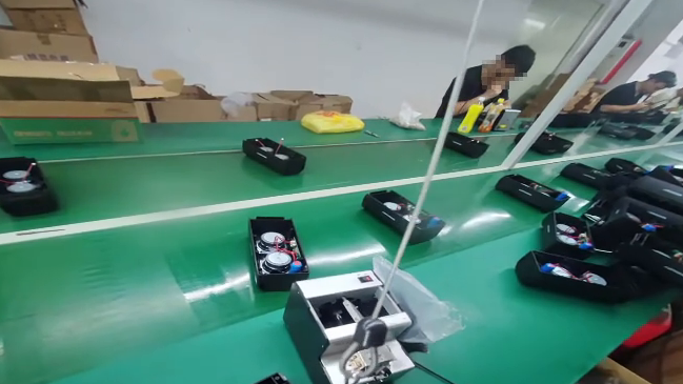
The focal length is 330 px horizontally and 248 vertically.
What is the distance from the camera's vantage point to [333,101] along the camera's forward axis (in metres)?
3.447

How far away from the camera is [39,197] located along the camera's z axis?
2.320 feet

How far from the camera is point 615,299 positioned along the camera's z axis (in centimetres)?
73.5

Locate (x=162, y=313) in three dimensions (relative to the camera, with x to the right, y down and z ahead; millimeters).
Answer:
(-306, 265, 491)

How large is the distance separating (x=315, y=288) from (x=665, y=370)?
139.0 centimetres

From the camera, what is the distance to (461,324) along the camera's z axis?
1.251 ft

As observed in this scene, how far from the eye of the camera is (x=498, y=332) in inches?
23.11

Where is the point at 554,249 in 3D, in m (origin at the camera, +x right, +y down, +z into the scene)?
(0.544, 0.201, 0.872)

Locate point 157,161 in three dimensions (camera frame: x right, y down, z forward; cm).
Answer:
(-56.5, -11.9, 104.6)

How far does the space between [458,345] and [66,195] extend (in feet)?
3.237

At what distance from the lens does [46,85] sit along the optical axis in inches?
36.40

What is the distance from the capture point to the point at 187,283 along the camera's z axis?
1.879 ft

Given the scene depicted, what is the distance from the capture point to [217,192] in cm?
101.0

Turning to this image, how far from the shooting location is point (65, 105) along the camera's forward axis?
3.244ft

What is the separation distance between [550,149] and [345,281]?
184.0 cm

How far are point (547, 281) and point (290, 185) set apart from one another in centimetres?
80.2
